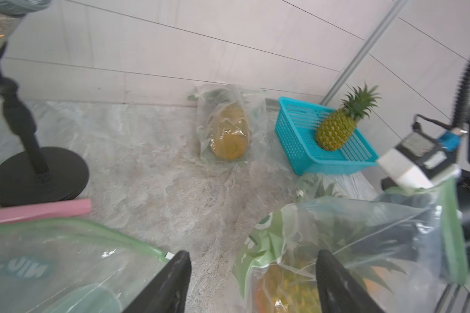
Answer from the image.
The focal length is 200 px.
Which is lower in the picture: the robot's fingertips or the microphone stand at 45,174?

the robot's fingertips

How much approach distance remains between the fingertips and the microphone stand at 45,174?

20.0 cm

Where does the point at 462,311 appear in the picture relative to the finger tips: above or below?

below

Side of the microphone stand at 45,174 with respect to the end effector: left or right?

left

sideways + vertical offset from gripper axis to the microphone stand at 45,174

left by 33.3 cm and down by 9.7 cm

